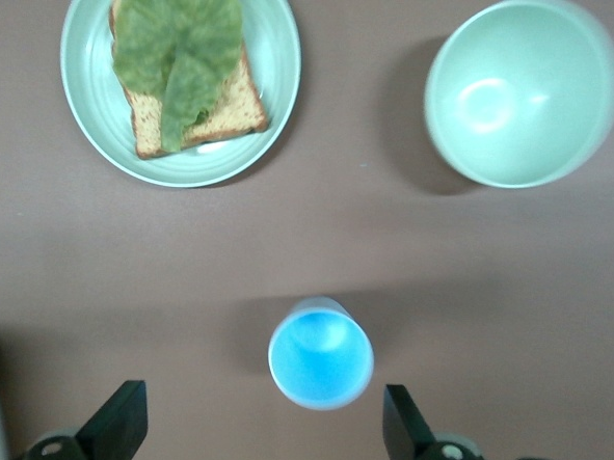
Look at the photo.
> Using the camera on my hand, how far up or down is the green bowl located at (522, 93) from where I point in centimetres?
up by 18.1 cm
> Is it a move to the right to line the TCP up with the green bowl? Return a boolean.
true
> Would a 50 cm advance of the TCP along its approach vector fall short of the green bowl? Return a boolean.
false
